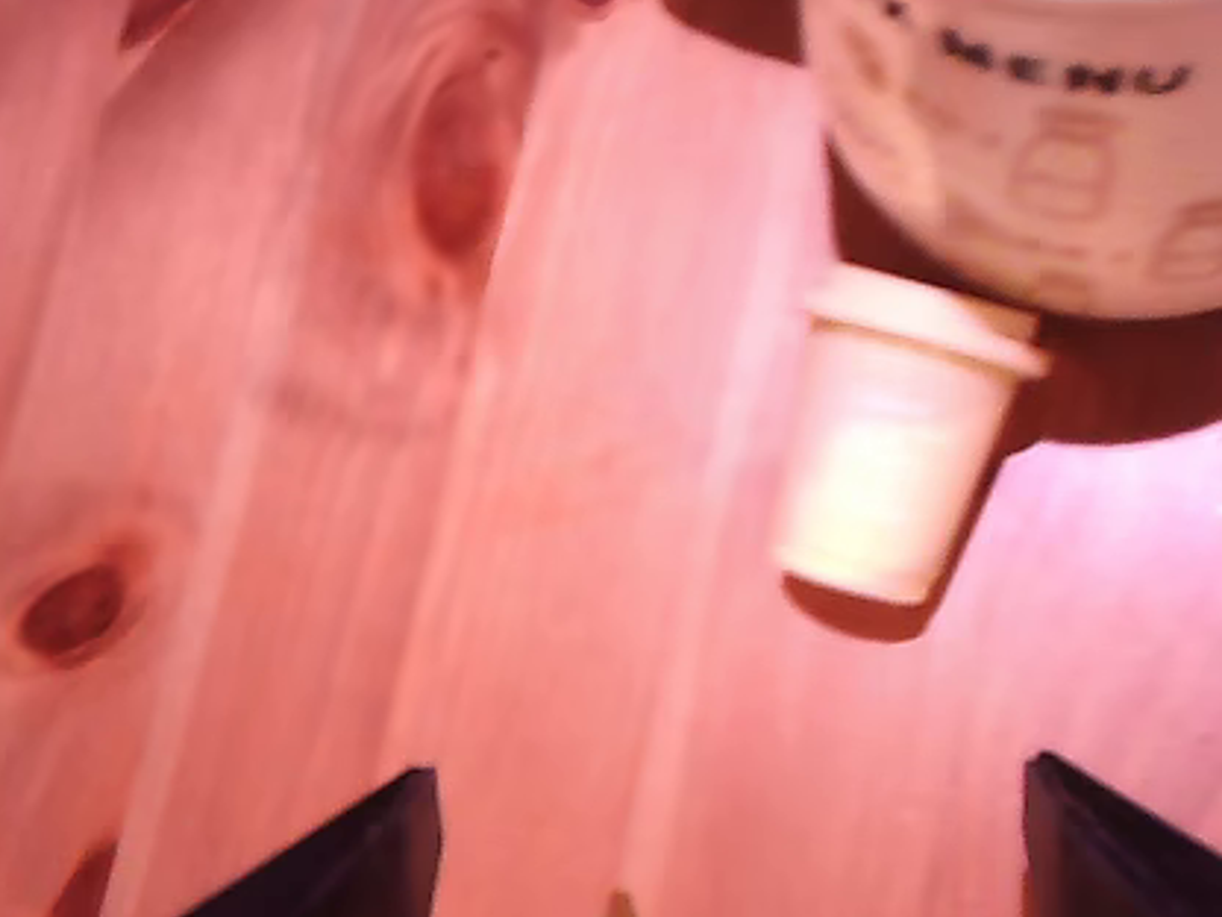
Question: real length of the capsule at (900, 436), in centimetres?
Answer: ~4.3 centimetres.

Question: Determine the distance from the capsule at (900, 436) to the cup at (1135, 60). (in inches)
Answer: ~2.5 inches.

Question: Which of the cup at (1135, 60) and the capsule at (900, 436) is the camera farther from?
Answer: The capsule.

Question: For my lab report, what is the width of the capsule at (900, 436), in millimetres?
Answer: ~28 millimetres.

